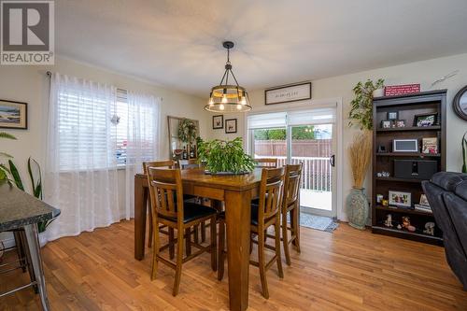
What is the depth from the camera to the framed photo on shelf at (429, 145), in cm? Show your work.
Edge pixels: (421, 145), (438, 145)
Physical span parallel to the image plane ≈ 20.9 cm
Apparent span = 438 − 421 = 17 px
Focal length ≈ 210 px
Depth = focal length × physical span ÷ apparent span = 210 × 20.9 ÷ 17 = 258.2 cm
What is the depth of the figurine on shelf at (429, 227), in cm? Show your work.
Edge pixels: (430, 221), (430, 235)
Physical span parallel to the image plane ≈ 16.8 cm
Apparent span = 235 − 221 = 14 px
Depth = focal length × physical span ÷ apparent span = 210 × 16.8 ÷ 14 = 252.0 cm
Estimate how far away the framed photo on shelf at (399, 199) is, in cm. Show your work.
Edge pixels: (388, 197), (411, 200)
Physical span parallel to the image plane ≈ 31.7 cm
Apparent span = √((411 − 388)² + (200 − 197)²) = 23 px
Depth = focal length × physical span ÷ apparent span = 210 × 31.7 ÷ 23 = 289.4 cm
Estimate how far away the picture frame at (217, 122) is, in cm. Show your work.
Edge pixels: (217, 114), (217, 129)
Physical span parallel to the image plane ≈ 32.1 cm
Apparent span = 129 − 114 = 15 px
Depth = focal length × physical span ÷ apparent span = 210 × 32.1 ÷ 15 = 449.4 cm
